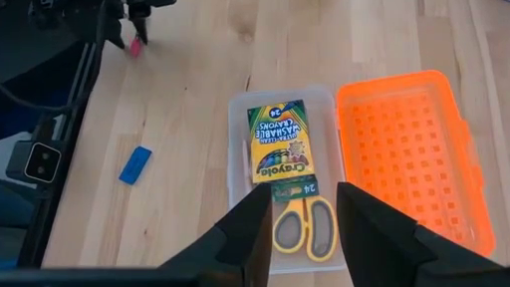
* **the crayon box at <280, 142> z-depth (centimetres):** 38
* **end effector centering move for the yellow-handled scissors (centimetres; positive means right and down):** (+3, +16)
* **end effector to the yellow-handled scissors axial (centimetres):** 22
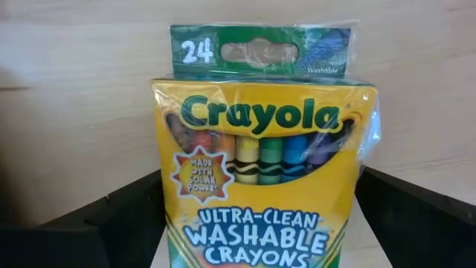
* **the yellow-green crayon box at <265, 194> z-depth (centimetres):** 8
